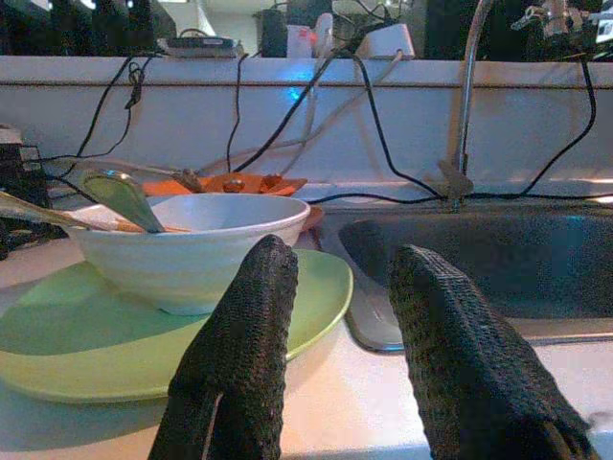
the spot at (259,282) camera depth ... 7.8cm
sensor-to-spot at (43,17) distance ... 66.5cm
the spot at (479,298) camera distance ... 7.3cm
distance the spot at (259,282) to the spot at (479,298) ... 4.3cm
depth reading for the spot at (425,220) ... 62.7cm
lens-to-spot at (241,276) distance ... 8.2cm
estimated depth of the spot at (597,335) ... 25.2cm
